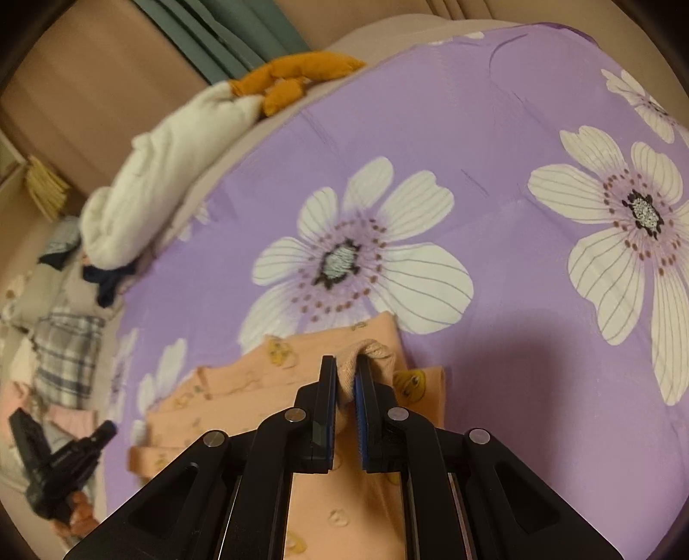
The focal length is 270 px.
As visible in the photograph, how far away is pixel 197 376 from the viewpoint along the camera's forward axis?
0.849ft

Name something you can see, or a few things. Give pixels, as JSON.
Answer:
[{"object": "teal curtain", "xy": [224, 39]}]

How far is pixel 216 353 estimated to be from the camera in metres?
0.270

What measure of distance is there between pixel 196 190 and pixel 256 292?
0.321 m

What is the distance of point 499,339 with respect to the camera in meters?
0.140

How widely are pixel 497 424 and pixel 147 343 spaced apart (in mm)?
528

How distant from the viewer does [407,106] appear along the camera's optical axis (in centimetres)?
27.5

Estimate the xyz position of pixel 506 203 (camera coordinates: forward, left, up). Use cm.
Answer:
(17.7, -13.2, 7.5)

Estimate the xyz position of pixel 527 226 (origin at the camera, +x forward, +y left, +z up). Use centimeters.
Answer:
(15.9, -13.7, 5.2)

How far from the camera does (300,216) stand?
1.002 feet

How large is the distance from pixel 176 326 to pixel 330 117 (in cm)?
38.6

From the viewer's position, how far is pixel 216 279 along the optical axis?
0.343 m

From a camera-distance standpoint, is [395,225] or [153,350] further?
[153,350]

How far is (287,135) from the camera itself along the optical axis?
0.343 metres

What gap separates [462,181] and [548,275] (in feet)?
0.387

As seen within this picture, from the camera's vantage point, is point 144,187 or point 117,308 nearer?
point 144,187

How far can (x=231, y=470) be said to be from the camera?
62mm

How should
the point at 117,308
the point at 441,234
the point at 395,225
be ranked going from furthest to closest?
the point at 117,308, the point at 395,225, the point at 441,234
